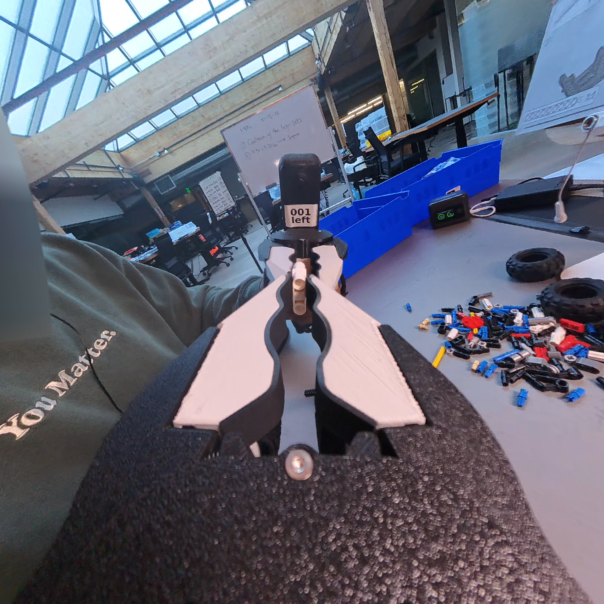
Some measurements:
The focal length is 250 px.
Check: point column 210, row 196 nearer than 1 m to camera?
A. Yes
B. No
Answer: B
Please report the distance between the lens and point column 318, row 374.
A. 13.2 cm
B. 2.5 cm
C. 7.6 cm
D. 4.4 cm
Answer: C
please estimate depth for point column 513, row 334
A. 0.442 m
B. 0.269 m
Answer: B
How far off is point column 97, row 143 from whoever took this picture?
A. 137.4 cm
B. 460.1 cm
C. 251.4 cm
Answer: B
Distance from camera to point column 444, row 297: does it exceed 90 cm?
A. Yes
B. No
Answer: B
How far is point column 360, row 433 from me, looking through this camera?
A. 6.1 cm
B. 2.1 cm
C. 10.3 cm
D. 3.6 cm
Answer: A
